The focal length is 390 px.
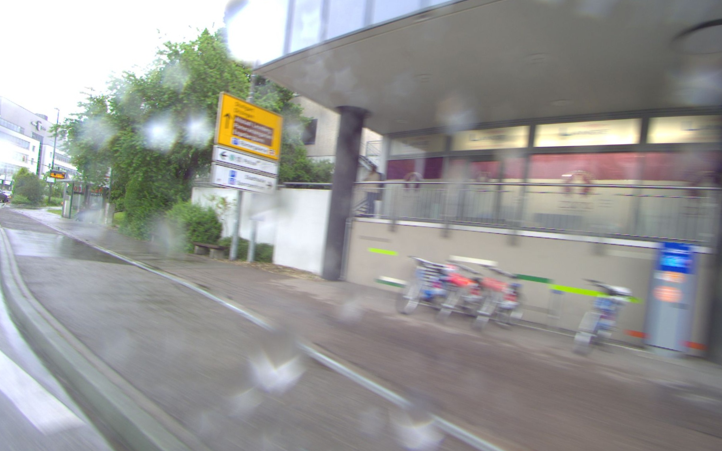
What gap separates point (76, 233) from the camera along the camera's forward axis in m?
18.1

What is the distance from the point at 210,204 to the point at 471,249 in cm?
1247

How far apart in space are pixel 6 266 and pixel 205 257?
7737mm

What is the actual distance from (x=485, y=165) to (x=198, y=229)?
1140 cm

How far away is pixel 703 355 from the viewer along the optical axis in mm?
6529

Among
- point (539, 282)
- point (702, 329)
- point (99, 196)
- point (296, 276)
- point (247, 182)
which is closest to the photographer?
point (702, 329)

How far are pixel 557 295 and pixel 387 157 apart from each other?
8019 millimetres

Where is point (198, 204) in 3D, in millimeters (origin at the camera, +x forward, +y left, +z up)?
(16541, 6855, 852)

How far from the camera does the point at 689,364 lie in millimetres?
6139

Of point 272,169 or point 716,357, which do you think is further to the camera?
point 272,169

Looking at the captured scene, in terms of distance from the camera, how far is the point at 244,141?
42.5ft

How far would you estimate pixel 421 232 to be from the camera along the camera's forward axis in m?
10.0

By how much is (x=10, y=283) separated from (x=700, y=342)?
1137 centimetres

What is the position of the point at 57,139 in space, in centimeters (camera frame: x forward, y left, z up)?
(1783, 1374, 376)

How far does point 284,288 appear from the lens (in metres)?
9.60

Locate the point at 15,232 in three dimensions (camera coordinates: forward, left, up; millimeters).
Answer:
(14609, 12888, -259)

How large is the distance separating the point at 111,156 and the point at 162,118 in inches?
122

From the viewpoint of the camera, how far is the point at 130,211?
18.9 metres

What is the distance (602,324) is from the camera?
6286 mm

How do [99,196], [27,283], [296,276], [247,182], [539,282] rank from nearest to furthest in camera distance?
1. [27,283]
2. [539,282]
3. [296,276]
4. [247,182]
5. [99,196]

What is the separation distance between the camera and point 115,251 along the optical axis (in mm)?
13492

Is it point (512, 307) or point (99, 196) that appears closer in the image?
point (512, 307)

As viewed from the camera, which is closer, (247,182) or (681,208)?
(681,208)
